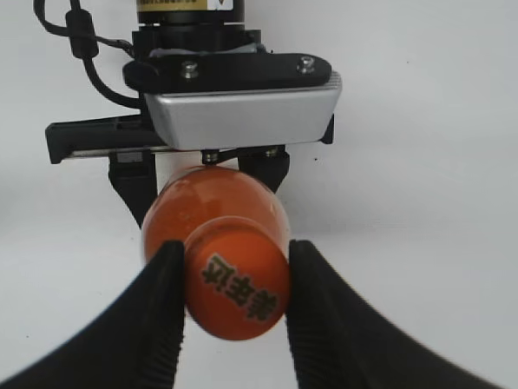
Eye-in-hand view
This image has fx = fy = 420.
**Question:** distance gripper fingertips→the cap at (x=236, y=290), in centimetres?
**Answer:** 1.3

